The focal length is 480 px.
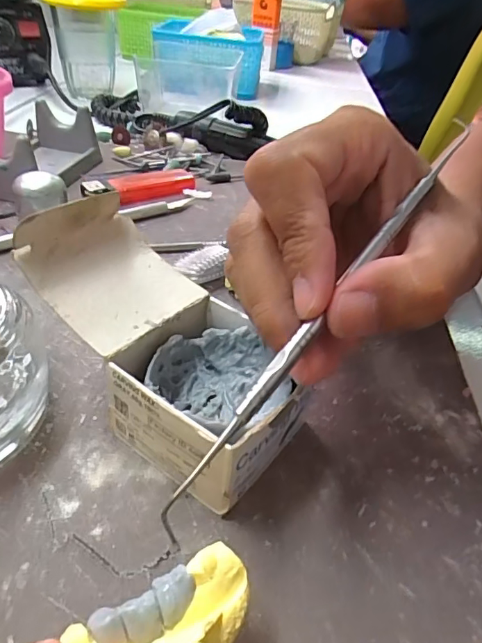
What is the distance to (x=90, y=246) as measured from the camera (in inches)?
7.27

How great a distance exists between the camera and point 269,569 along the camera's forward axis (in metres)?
0.144

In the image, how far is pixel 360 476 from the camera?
173 mm

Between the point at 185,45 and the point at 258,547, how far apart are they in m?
0.543

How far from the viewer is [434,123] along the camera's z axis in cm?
116.8

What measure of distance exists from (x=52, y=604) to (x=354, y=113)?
0.169 metres

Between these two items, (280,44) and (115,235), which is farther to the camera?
(280,44)

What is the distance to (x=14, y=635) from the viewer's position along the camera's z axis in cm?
12.5

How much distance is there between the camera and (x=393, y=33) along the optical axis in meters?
1.119

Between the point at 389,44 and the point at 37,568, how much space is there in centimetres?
130.7

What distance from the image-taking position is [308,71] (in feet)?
2.579

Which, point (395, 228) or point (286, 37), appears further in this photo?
point (286, 37)

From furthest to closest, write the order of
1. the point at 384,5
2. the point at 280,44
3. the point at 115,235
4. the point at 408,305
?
the point at 384,5
the point at 280,44
the point at 115,235
the point at 408,305

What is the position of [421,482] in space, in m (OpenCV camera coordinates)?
(0.065, 0.058, 0.174)

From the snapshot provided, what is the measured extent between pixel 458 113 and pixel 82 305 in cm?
127.5

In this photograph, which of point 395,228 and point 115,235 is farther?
point 115,235

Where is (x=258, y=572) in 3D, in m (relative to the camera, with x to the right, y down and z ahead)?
(0.005, 0.075, 0.143)

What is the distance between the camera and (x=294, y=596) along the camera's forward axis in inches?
5.48

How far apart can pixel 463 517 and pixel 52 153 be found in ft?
1.223

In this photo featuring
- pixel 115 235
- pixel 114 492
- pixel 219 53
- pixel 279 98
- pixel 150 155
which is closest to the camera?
pixel 114 492

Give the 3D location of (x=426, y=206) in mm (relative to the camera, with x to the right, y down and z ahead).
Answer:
(61, -38, 159)

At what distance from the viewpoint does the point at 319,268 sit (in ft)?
0.427

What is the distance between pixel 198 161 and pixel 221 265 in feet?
0.576
